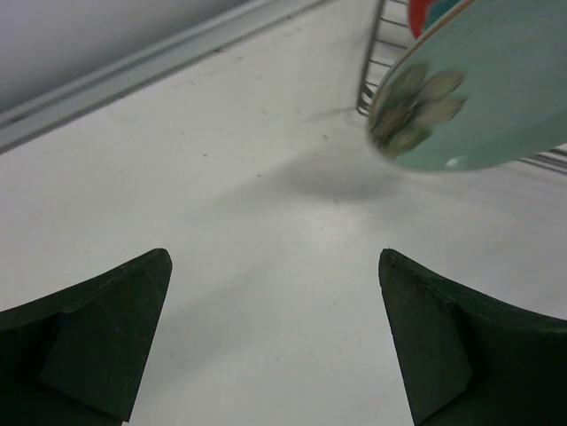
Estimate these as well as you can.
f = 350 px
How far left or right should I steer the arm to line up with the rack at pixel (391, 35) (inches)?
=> right by 5.7 inches
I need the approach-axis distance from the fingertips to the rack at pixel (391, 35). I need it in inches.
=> about 15.4 inches
